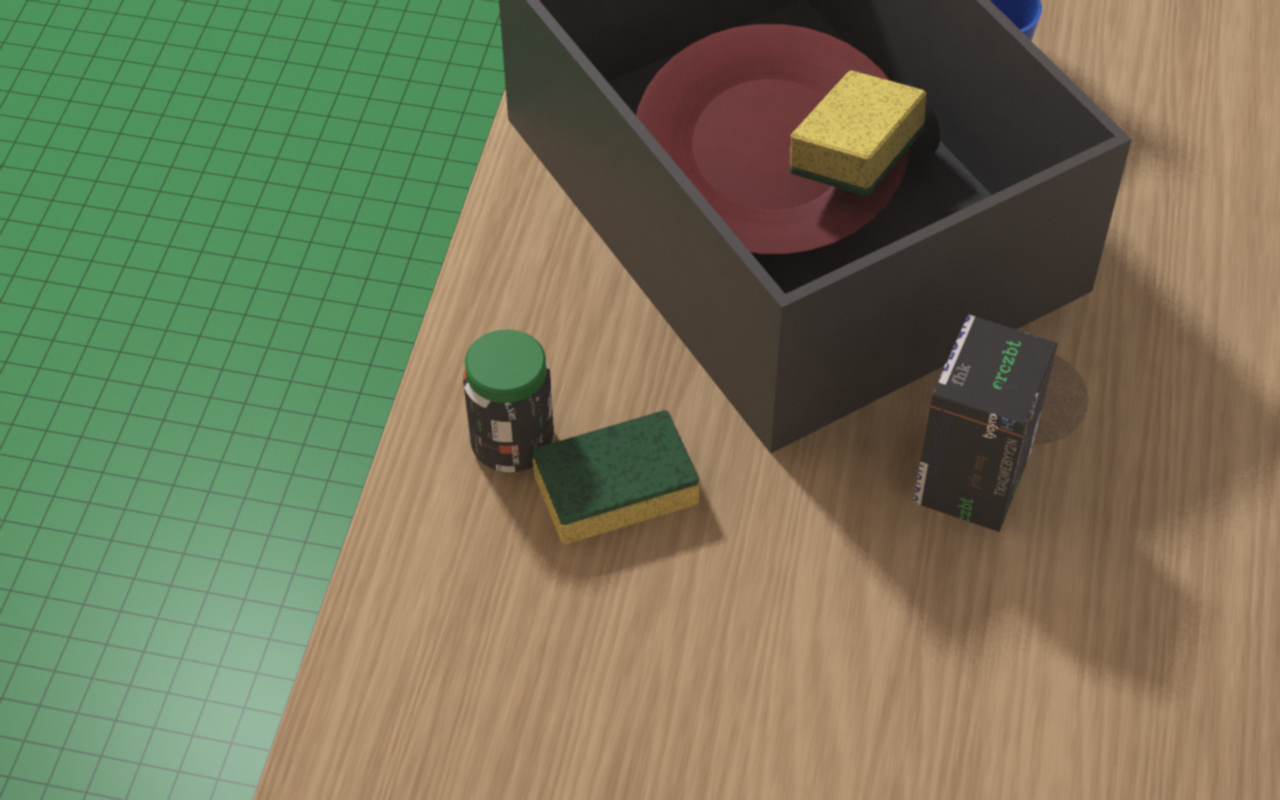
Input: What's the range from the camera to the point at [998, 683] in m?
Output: About 1.44 m from the camera.
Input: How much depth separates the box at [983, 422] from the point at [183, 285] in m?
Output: Roughly 1.35 m.
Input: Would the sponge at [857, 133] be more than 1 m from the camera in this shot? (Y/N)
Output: Y
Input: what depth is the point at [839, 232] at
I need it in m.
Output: About 1.60 m.
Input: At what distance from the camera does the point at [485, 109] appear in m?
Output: Estimated at 2.97 m.
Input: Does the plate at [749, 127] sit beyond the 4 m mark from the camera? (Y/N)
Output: N
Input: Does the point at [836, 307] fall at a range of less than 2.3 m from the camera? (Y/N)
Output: Y
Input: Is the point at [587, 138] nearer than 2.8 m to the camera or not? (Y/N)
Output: Y
